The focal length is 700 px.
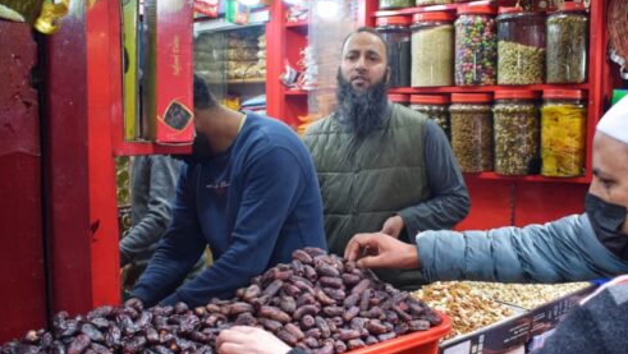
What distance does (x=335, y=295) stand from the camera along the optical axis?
5.24ft

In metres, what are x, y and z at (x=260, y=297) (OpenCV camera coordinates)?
(-0.12, 0.26, 1.54)

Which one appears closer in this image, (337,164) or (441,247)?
(441,247)

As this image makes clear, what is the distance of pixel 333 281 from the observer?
1.64 metres

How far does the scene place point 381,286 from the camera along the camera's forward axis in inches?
66.9

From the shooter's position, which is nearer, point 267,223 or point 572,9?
point 267,223

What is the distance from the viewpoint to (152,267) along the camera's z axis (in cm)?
262

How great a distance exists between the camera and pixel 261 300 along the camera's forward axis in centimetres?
151

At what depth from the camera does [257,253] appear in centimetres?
215

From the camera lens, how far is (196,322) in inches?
56.9

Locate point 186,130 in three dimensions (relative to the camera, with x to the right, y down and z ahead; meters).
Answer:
(-0.35, -0.12, 1.94)

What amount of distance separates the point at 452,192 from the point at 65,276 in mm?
1804

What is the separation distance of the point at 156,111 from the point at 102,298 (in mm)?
583

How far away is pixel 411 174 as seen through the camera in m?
3.12

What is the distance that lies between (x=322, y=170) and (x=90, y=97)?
4.70 ft

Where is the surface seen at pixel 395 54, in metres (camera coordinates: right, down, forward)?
(0.53, -0.78, 4.46)

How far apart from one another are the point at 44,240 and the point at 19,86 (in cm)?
39

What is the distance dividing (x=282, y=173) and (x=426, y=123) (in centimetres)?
114

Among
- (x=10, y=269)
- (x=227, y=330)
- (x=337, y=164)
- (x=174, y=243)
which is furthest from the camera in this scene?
(x=337, y=164)

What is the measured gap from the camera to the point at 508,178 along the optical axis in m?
4.01

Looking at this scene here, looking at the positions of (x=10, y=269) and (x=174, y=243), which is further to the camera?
(x=174, y=243)

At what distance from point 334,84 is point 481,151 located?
116 centimetres

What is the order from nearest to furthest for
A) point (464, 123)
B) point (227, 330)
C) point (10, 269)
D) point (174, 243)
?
1. point (227, 330)
2. point (10, 269)
3. point (174, 243)
4. point (464, 123)
